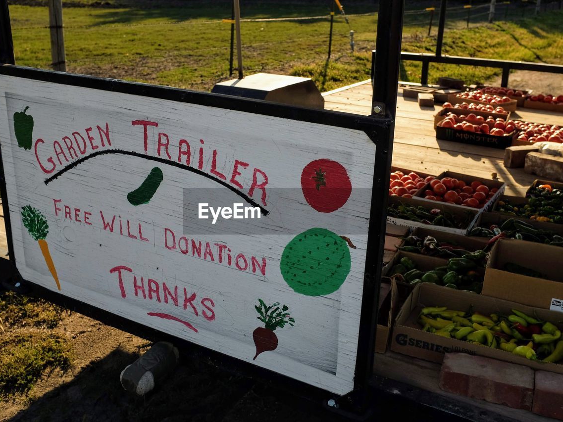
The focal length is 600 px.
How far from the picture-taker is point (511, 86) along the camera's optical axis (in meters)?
14.8

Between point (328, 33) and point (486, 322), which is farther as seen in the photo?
point (328, 33)

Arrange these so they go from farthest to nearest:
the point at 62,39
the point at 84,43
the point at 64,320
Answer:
the point at 84,43 > the point at 62,39 > the point at 64,320

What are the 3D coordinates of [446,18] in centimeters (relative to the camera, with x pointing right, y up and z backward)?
(796, 927, -2878)

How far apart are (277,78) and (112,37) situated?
1573 cm

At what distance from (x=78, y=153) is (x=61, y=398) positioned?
1.49 m

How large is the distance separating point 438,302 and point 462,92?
255 inches

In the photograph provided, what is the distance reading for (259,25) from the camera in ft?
82.6

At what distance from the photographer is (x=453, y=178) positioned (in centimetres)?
486

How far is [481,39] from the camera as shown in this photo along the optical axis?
73.6 feet

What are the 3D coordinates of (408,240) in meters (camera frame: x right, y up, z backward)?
(0.77, -0.18, -3.61)

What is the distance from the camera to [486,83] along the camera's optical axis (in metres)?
14.9

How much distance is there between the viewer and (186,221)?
2506mm

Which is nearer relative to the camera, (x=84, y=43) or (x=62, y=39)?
(x=62, y=39)

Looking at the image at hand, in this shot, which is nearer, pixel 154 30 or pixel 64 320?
pixel 64 320

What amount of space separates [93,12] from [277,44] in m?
12.2

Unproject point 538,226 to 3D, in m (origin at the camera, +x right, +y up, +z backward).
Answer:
(1.61, -0.10, -3.75)

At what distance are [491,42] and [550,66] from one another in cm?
1534

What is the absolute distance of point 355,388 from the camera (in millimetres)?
2273

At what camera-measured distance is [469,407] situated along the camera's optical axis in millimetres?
2260

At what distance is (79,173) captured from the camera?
108 inches

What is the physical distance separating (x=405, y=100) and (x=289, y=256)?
679 centimetres

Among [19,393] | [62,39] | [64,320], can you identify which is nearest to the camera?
[19,393]
